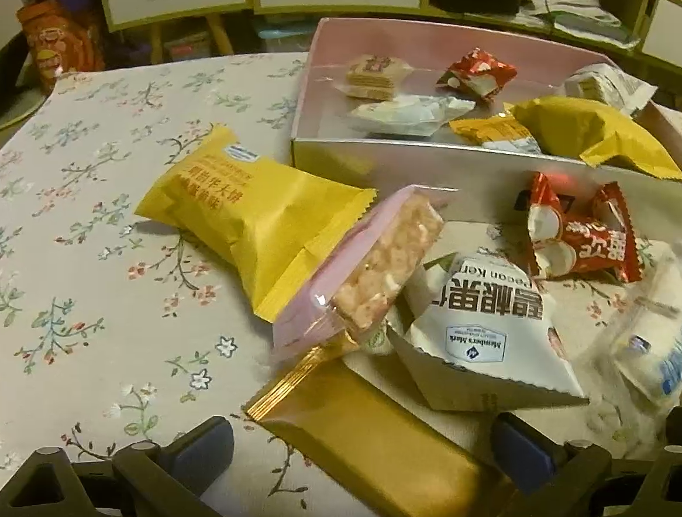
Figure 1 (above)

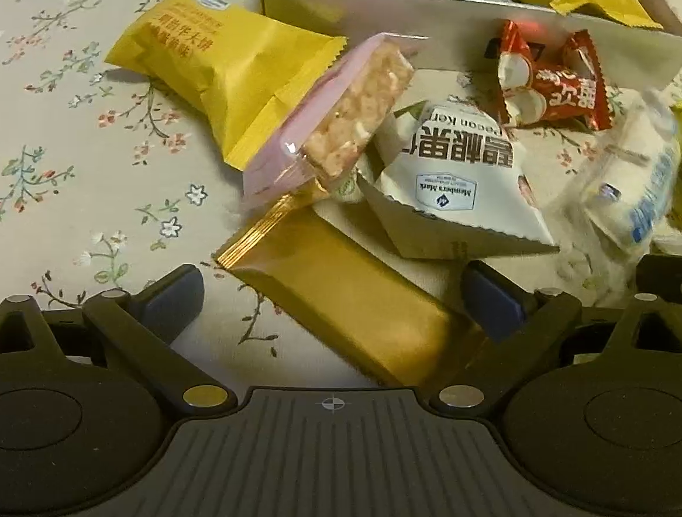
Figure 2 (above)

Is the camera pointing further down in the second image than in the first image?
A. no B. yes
B
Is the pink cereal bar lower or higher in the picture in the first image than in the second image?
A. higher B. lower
B
